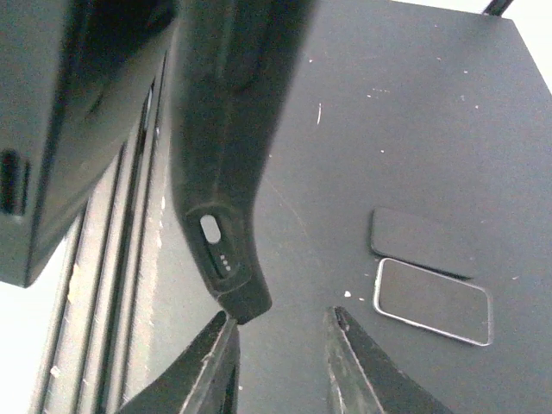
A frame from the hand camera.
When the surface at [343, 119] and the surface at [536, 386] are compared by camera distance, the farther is the surface at [343, 119].
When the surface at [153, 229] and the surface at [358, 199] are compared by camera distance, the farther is the surface at [358, 199].
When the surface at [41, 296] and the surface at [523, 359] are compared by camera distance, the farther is the surface at [523, 359].
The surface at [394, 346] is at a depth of 39 cm.
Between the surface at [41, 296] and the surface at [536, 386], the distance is 56 cm.
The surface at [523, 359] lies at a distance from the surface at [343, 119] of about 39 cm.
